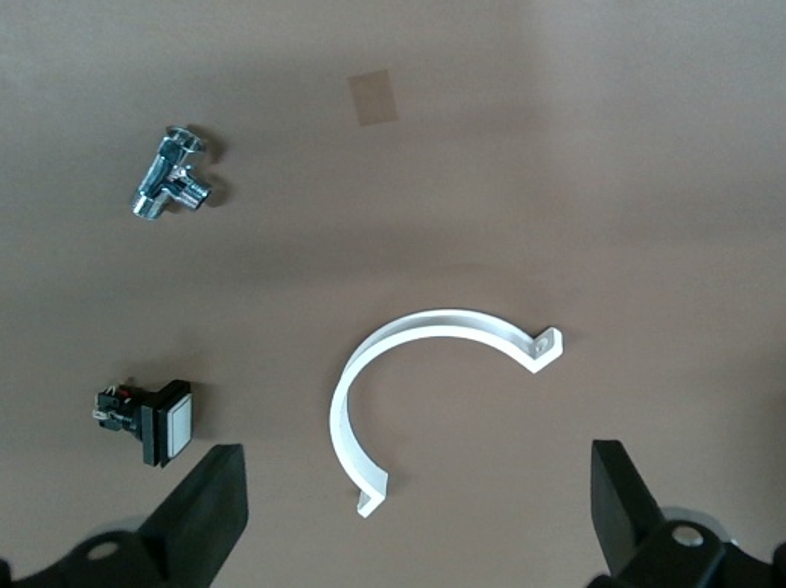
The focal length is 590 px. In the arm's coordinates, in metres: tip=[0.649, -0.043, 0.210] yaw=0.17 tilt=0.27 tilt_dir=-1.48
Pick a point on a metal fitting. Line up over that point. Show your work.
Metal fitting: pixel (174, 171)
Going straight down, the gripper lands at: (448, 210)
Error right in the image ~ -0.164 m
Error up in the image ~ 0.032 m
Image right, in the arm's axes = (cos(yaw), sin(yaw)) = (cos(0.17), sin(0.17)) = (0.986, 0.169)
Image up, in the arm's axes = (-sin(yaw), cos(yaw)) = (-0.169, 0.986)
Move = error right * image right + error up * image up = -0.164 * (0.986, 0.169) + 0.032 * (-0.169, 0.986) = (-0.167, 0.004) m
Target = tip + move = (0.649, -0.043) + (-0.167, 0.004) = (0.482, -0.039) m
Distance to move = sqrt((-0.167)**2 + 0.004**2) = 0.167 m
Lined up before moving (within 0.02 m)? 0.167 >= 0.02, so no
